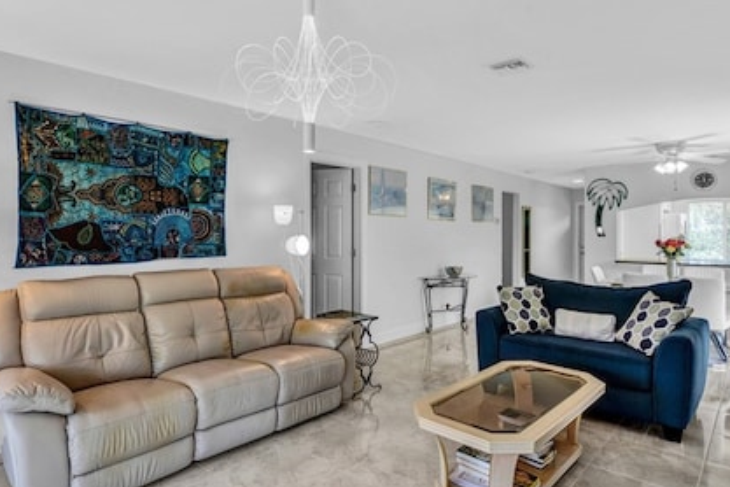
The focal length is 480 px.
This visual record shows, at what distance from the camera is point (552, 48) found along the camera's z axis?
2.81 metres

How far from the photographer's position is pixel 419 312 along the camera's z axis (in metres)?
6.08

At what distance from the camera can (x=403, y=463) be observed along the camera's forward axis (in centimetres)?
268

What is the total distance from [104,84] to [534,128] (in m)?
3.84

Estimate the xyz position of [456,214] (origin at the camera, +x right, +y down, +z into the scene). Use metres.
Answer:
(1.31, -0.40, 6.81)

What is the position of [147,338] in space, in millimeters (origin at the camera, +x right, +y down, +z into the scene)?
(-1372, 609, 3002)

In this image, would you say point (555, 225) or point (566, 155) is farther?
point (555, 225)

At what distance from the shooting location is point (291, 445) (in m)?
2.92

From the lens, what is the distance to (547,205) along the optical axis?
9761mm

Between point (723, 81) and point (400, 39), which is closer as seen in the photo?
point (400, 39)

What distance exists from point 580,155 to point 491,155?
1177mm

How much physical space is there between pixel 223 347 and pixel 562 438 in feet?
7.39

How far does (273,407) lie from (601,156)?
18.5ft

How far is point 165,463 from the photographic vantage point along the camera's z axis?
8.15ft

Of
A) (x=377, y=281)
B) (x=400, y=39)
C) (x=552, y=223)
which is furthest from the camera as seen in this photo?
(x=552, y=223)

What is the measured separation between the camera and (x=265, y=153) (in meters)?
4.27

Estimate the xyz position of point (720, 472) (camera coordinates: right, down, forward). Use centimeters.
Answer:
(193, 125, 254)

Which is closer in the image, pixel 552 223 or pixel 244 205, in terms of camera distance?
pixel 244 205

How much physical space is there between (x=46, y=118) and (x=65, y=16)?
853 millimetres

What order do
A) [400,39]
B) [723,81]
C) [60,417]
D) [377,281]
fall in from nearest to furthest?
[60,417]
[400,39]
[723,81]
[377,281]

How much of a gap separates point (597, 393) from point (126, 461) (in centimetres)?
251

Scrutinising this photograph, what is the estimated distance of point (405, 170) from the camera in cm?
585

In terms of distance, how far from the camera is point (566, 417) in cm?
225
